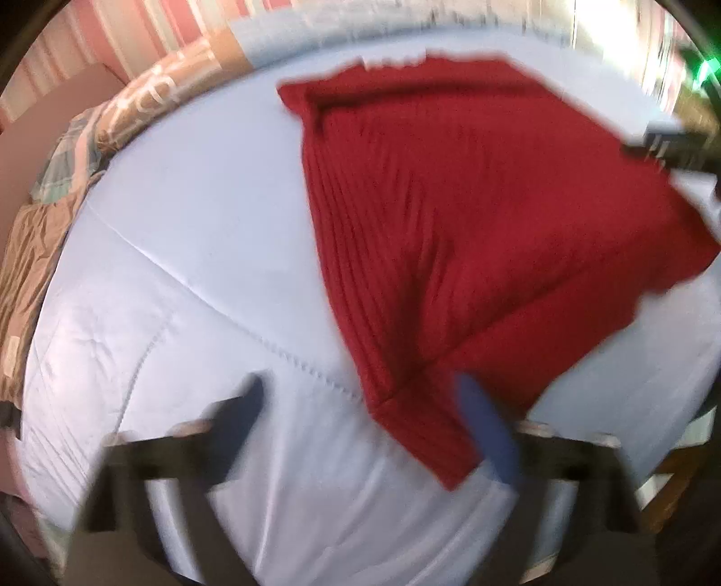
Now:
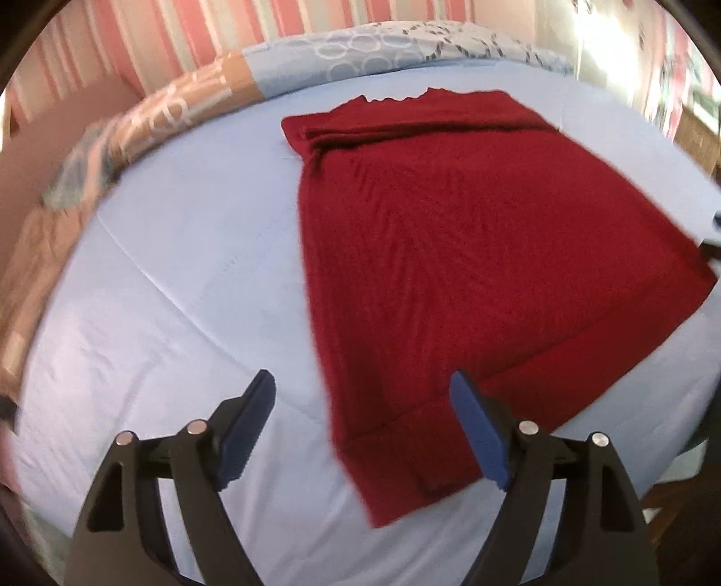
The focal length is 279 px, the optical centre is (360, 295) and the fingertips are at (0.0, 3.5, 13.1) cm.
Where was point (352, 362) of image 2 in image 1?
[372, 318]
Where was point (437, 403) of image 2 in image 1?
[461, 351]
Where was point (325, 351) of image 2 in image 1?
[343, 310]
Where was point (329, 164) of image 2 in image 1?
[331, 124]
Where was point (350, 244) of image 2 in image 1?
[360, 198]
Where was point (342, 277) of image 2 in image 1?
[354, 230]
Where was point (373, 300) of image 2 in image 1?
[388, 252]
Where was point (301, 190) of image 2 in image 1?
[304, 150]
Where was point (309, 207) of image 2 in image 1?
[314, 165]
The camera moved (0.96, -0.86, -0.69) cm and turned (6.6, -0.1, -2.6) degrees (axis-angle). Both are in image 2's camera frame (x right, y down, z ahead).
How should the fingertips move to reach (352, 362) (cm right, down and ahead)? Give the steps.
Match in image 1: (372, 318)
Lens distortion: small
Corrected for the turn = (372, 318) rotated by (-6.6, 0.1, 2.6) degrees = (371, 351)
Shift in x = 371 - 352 = 19 px
Pixels from centre = 371 - 360 = 11 px
Depth = (focal length * move right - pixels from centre * move ahead) / shift = (279 * 0.96 - 11 * (-0.69)) / 19 = (267.84 - (-7.59)) / 19 = 275.43 / 19 = 14.5 cm
Right of the camera = (x - centre x) * depth / focal length = (352 - 360) * 14.5 / 279 = -0.4 cm
Down from the camera = (y - centre y) * depth / focal length = (362 - 295) * 14.5 / 279 = 3.5 cm
Offset = (right, down, depth) - fingertips = (-0.4, 3.5, 14.5) - (0.0, 3.5, 13.1) = (-0.4, 0.0, 1.4) cm
Between the fingers? maybe
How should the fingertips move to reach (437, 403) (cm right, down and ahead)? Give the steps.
Match in image 1: (461, 351)
Lens distortion: small
Corrected for the turn = (461, 351) rotated by (-6.6, 0.1, 2.6) degrees = (461, 390)
Shift in x = 461 - 437 = 24 px
Pixels from centre = 461 - 360 = 101 px
Depth = (focal length * move right - pixels from centre * move ahead) / shift = (279 * 0.96 - 101 * (-0.69)) / 24 = (267.84 - (-69.69)) / 24 = 337.53 / 24 = 14.1 cm
Right of the camera ~ 4.2 cm
Down from the camera ~ 6.0 cm
Offset = (right, down, depth) - fingertips = (4.2, 6.0, 14.1) - (0.0, 3.5, 13.1) = (4.2, 2.5, 1.0) cm
Between the fingers? no
